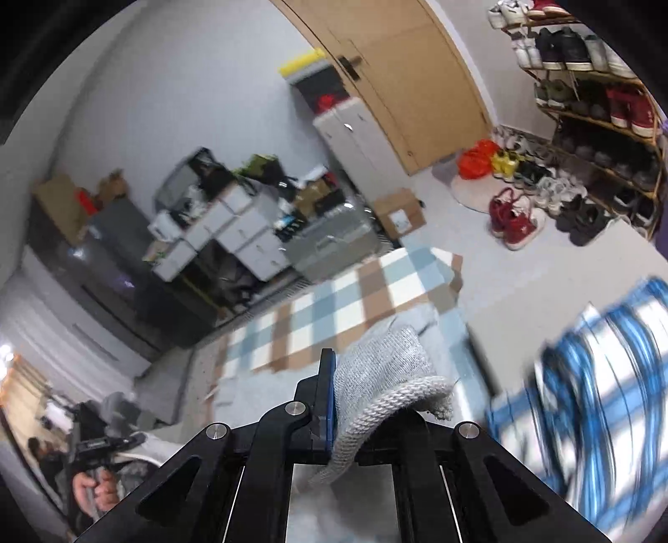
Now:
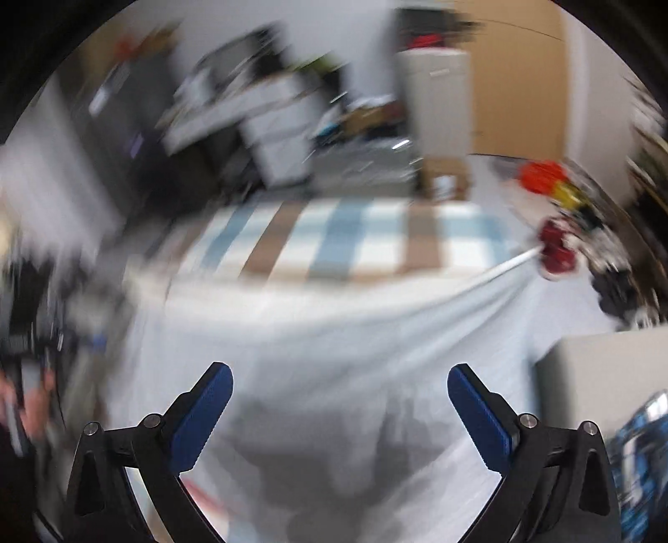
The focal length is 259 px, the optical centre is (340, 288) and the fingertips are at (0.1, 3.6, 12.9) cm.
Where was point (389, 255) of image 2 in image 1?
[358, 316]
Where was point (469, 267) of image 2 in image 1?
[411, 300]
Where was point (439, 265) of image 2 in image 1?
[392, 308]
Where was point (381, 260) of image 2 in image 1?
[354, 322]
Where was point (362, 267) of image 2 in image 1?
[343, 331]
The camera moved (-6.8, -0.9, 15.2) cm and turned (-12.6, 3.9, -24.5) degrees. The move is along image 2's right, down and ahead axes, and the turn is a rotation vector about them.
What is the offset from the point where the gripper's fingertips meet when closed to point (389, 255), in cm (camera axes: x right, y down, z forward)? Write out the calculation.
Same point in image 1: (358, 316)
Lens distortion: small
Without the rotation = (358, 316) rotated by (12.6, -3.9, 24.5) degrees = (340, 262)
Disparity in x = 340 - 389 = -49 px
Pixels from centre = 340 - 340 = 0 px
Depth = (focal length * move right - pixels from centre * move ahead) / disparity = (259 * (-6.8) - 0 * 15.2) / (-49) = (-1761.2 - 0) / (-49) = -1761.2 / (-49) = 35.9 cm
Right of the camera: about 7.0 cm
Down from the camera: about -4.8 cm
From the fingertips = (right, down, depth) - fingertips = (7.0, -4.8, 35.9) - (0.1, 3.6, 12.9) = (6.9, -8.4, 23.0) cm
Would the fingertips close on that exact spot? no
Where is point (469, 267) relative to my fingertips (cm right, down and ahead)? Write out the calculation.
Same point in image 1: (411, 300)
Lens distortion: too large to triangulate
Depth by eye: about 31.3 cm
Right of the camera: about 17.1 cm
Down from the camera: about -2.8 cm
From the fingertips = (right, down, depth) - fingertips = (17.1, -2.8, 31.3) - (0.1, 3.6, 12.9) = (17.0, -6.4, 18.4) cm
Would the fingertips close on that exact spot? no
